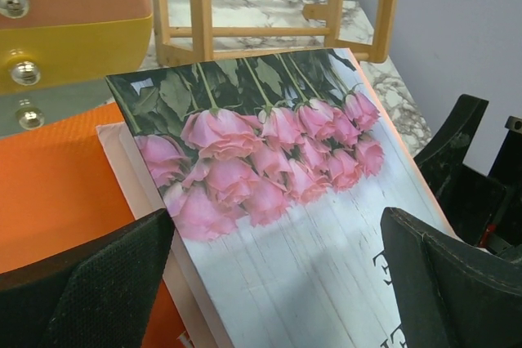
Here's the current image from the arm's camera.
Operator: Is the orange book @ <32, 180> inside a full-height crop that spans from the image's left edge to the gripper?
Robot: yes
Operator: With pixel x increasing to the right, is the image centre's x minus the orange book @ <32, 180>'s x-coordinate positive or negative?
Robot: positive
